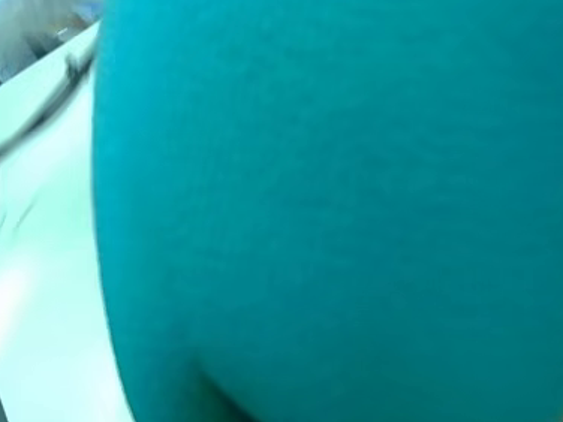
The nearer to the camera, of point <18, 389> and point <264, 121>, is point <264, 121>.
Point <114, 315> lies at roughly 5.4 cm from the camera.
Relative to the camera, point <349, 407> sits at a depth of 5.2 cm.
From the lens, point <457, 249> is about 5.0 cm away.
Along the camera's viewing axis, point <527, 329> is 5.1 cm out.
